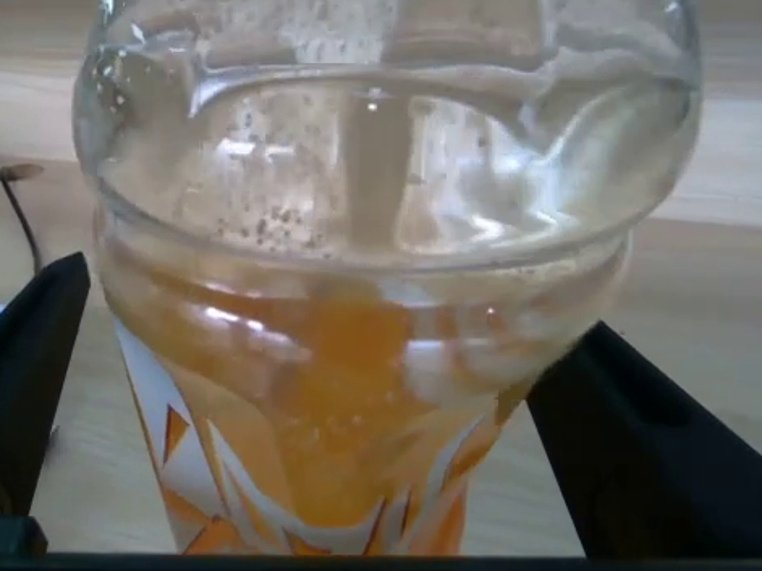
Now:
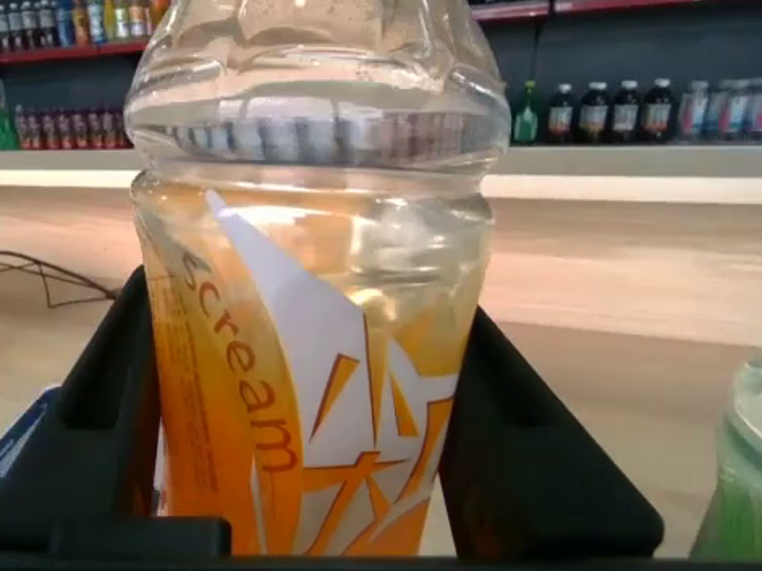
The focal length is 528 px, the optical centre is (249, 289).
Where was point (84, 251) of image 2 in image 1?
out of view
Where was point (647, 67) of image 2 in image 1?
out of view
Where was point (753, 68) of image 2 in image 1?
out of view
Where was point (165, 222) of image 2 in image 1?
moved
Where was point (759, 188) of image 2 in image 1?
out of view
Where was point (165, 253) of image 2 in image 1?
moved
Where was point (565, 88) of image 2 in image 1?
out of view
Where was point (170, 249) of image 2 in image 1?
moved
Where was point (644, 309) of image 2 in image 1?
[698, 185]
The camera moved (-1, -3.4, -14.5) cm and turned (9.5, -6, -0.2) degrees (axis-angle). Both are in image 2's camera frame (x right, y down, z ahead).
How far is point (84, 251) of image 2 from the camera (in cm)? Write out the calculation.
Match in image 1: out of view, so can't triangulate
Estimated depth ≈ 76.6 cm
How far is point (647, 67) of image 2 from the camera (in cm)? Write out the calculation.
Match in image 1: out of view, so can't triangulate
Estimated depth ≈ 152.9 cm
